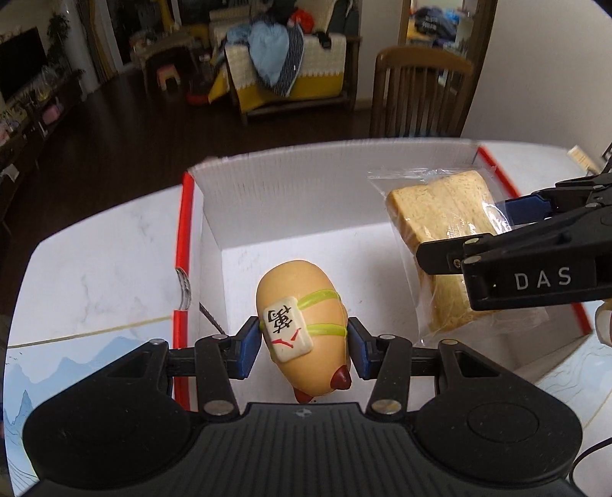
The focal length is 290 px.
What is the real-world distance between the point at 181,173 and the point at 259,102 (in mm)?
633

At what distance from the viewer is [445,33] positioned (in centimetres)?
210.4

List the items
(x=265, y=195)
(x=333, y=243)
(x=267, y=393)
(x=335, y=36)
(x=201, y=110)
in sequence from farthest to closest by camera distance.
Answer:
(x=201, y=110) → (x=335, y=36) → (x=333, y=243) → (x=265, y=195) → (x=267, y=393)

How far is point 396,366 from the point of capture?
80 mm

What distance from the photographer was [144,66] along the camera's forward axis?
2058mm

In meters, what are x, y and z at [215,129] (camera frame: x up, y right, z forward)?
(0.838, -0.582, 1.720)

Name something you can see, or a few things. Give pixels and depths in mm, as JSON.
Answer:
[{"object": "marble-patterned table", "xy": [103, 245], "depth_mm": 310}, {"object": "open white box", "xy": [329, 184], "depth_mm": 257}, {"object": "white mahjong-style tile", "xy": [286, 329], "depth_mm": 128}]

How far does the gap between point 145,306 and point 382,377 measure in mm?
268

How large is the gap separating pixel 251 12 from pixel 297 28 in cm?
215.2

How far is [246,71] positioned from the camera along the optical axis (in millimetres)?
1336

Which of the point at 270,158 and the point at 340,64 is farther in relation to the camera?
the point at 340,64

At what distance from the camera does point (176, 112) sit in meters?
1.931

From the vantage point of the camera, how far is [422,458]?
41 mm

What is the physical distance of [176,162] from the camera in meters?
1.546

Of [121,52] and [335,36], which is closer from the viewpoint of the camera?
[335,36]

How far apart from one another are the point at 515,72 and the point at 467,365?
106.1 cm

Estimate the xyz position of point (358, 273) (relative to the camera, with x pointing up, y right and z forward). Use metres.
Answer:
(-0.019, 0.055, 0.280)

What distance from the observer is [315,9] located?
1.320 meters
